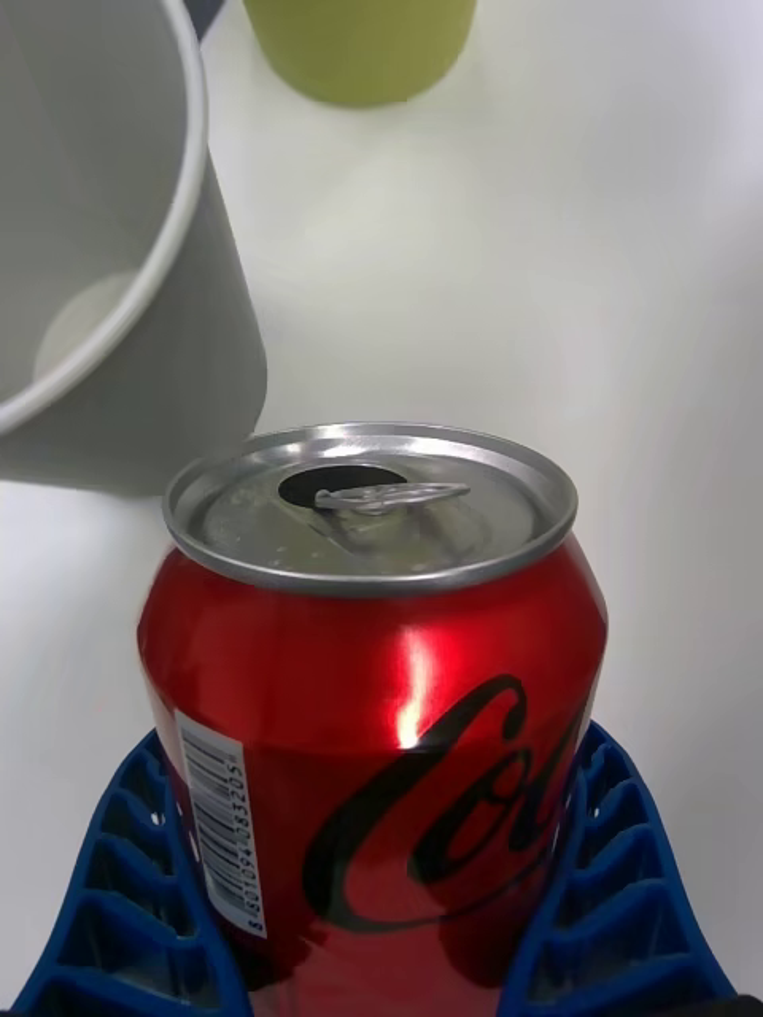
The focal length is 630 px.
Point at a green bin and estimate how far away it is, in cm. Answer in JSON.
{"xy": [358, 43], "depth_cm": 38.0}
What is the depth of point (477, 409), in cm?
40.4
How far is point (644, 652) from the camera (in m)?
0.381
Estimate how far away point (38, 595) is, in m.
0.386
